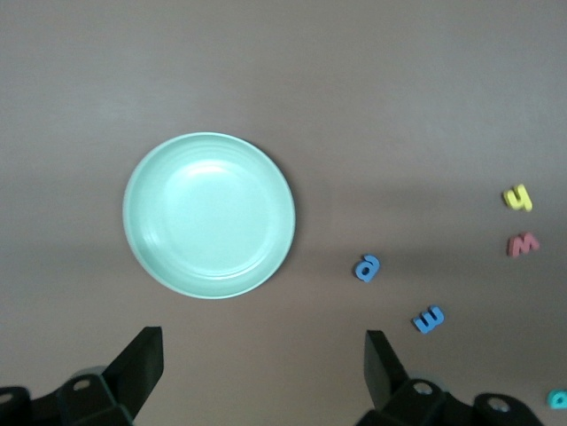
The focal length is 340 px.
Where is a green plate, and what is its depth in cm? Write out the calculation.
Pixel: (209, 212)
Endpoints: (123, 215), (294, 215)
Size in pixels = 294 - 123 = 171 px
Physical size: about 19.9 cm
Distance = focal length * physical size / size in pixels = 340 * 19.9 / 171 = 39.6 cm
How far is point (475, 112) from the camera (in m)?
0.411
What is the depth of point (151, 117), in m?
0.405
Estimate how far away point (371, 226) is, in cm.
43.5
